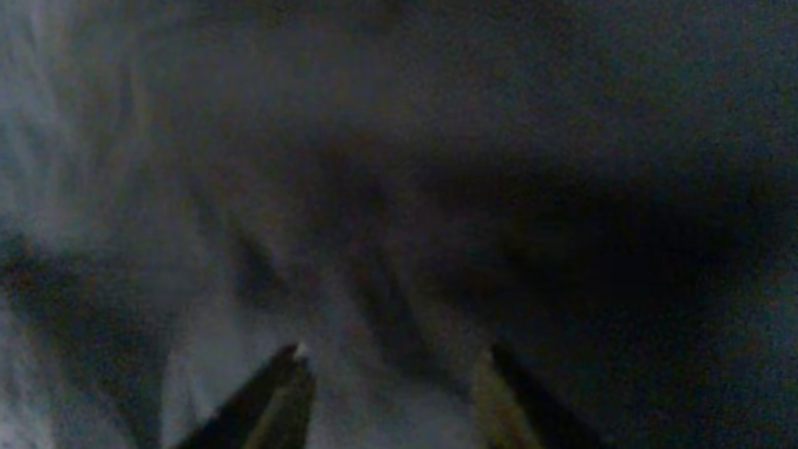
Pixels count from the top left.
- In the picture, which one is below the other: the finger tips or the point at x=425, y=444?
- the point at x=425, y=444
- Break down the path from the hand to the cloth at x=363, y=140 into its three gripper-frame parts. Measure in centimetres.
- 0.7 centimetres to the left, 2.9 centimetres up and 4.6 centimetres forward
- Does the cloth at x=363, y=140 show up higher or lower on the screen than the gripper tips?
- higher
